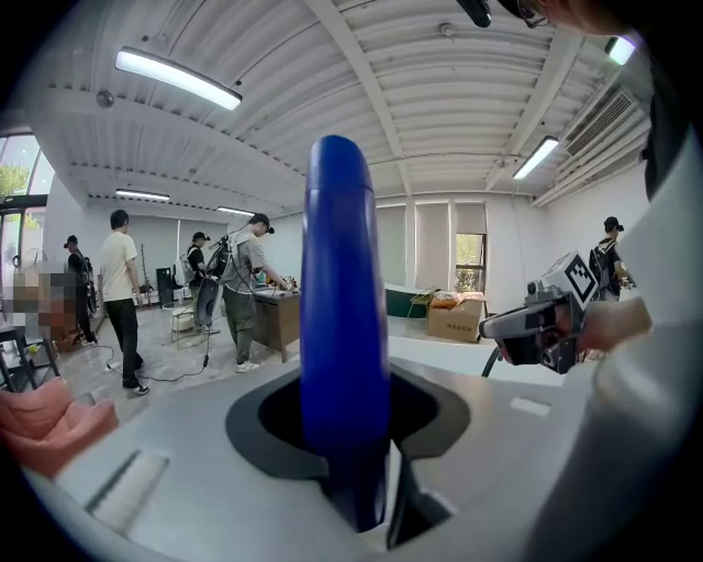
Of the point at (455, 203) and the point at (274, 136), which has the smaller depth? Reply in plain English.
The point at (274, 136) is closer to the camera.

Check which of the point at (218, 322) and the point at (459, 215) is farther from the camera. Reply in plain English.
The point at (459, 215) is further away.

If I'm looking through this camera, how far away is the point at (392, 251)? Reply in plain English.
13.3 ft or so.

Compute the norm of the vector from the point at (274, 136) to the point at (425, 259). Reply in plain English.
~12.7 ft

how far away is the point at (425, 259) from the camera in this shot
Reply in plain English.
The depth is 12.5 ft.

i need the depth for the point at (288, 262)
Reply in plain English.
17.0 ft from the camera.

